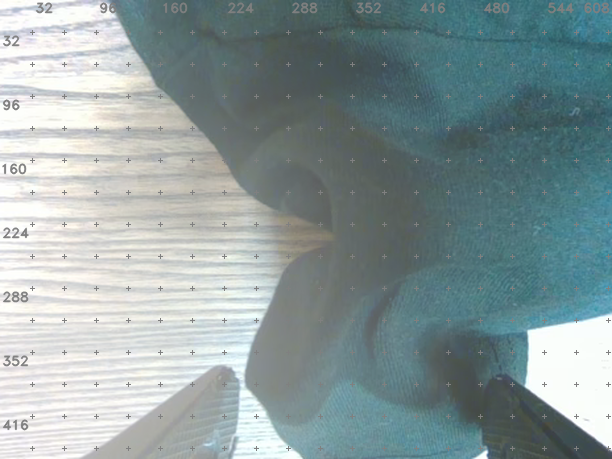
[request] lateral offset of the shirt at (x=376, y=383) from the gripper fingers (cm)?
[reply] 0.4 right
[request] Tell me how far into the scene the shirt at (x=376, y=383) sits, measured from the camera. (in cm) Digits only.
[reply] 9.8
